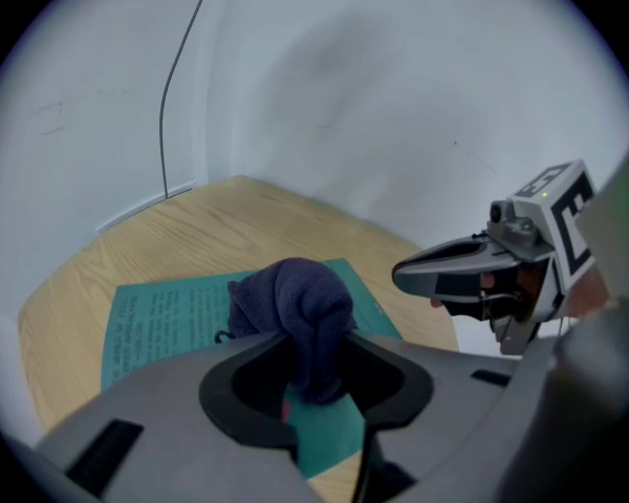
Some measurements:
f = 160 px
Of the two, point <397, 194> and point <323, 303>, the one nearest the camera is point <323, 303>.
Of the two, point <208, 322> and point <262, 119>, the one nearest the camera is point <208, 322>.
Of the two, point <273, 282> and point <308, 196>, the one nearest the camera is point <273, 282>.
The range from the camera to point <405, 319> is 20 cm.
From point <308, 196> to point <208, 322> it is 40 cm.
